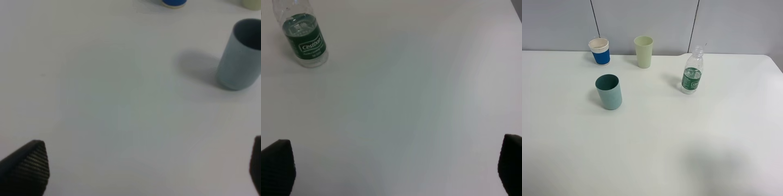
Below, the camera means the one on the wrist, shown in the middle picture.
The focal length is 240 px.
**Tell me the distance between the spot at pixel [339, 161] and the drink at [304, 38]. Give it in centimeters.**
About 19.1 cm apart.

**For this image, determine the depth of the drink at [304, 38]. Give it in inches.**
Roughly 14.9 in.

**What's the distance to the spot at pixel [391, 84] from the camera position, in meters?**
It's about 0.412 m away.

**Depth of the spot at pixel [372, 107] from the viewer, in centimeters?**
I'd estimate 38.6 cm.

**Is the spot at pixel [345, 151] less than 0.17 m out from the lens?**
no

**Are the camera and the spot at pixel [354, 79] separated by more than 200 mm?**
yes

